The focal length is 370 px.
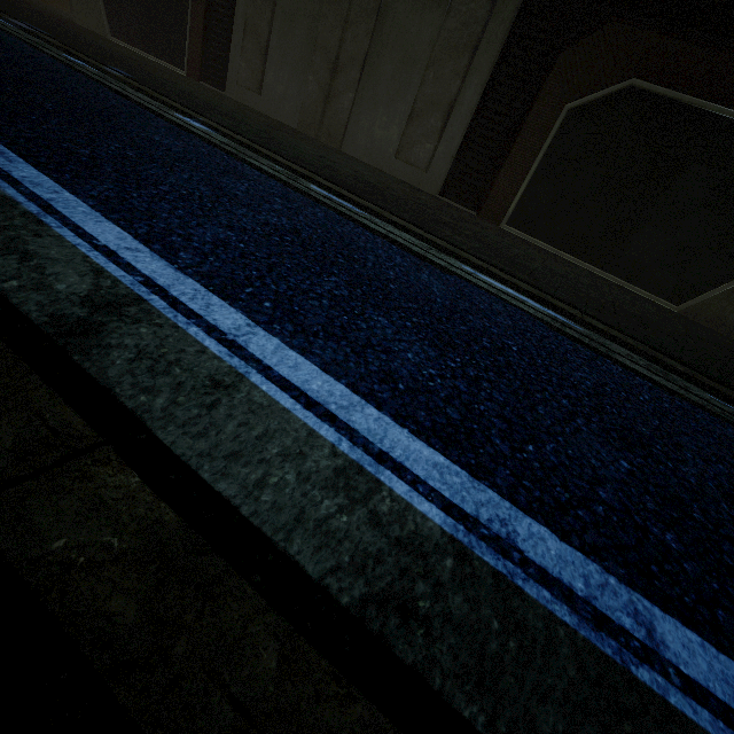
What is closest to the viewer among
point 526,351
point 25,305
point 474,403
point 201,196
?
point 25,305

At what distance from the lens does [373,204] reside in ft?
17.5

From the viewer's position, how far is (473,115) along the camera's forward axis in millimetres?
8422

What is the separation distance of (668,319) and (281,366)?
24.6 ft

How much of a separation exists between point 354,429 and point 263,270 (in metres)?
1.35

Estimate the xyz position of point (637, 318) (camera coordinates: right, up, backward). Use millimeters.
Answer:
(3970, 716, -5395)

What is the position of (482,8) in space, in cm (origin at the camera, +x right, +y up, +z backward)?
(240, 747, -764)

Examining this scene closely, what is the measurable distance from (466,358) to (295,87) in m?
11.4

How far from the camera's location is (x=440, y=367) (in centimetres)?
208

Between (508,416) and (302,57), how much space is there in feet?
39.3

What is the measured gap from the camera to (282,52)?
10.1m

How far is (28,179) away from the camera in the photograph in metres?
2.13

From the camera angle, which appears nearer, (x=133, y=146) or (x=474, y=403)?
(x=474, y=403)

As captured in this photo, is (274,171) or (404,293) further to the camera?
(274,171)

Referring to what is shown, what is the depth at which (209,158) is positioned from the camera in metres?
4.12

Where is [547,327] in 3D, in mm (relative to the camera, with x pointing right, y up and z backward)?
(1726, 378, -3506)

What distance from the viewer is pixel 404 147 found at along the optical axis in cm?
929

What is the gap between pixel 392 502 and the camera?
1.20 m

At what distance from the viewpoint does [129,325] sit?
1.44 m

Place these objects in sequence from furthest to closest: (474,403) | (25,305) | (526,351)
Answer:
(526,351) > (474,403) > (25,305)

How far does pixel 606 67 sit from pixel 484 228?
3682mm

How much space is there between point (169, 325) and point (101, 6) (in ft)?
61.4
